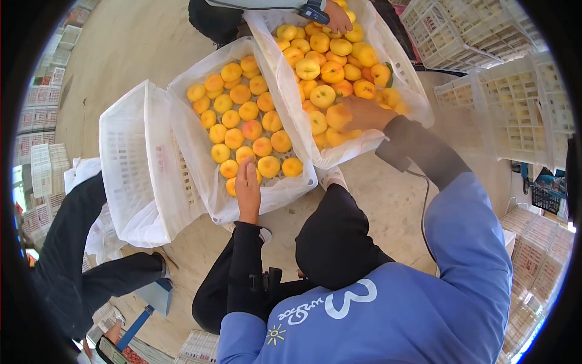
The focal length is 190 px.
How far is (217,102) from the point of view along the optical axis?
0.594 meters

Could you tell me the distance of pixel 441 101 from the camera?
1.952 feet

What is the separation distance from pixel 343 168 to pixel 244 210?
0.441 metres

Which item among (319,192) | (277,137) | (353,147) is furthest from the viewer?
(319,192)

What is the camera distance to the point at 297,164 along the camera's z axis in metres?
0.613

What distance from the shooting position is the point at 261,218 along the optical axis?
75.3cm

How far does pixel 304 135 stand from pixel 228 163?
35.4 cm

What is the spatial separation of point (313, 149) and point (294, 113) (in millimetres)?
87

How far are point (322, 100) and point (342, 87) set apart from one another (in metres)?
0.103

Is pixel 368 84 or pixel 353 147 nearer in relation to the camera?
pixel 353 147

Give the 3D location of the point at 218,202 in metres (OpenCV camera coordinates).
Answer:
(-0.256, 0.074, 0.572)

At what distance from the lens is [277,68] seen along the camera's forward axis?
35.8cm

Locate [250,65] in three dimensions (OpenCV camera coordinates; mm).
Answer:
(-157, -389, 531)

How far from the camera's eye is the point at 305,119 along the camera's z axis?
38.3 cm

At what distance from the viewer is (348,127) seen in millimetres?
435

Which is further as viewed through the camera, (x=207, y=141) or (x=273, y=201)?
(x=207, y=141)

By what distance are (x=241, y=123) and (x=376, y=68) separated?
19.27 inches

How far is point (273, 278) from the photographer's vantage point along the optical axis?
36.5 centimetres

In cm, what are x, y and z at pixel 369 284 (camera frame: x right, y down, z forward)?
(10.5, 14.9, 22.3)

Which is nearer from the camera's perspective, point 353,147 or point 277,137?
point 353,147

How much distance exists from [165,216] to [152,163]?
15.7cm

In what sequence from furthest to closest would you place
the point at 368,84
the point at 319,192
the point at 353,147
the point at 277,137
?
the point at 319,192 → the point at 277,137 → the point at 368,84 → the point at 353,147

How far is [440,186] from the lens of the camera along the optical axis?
268 mm
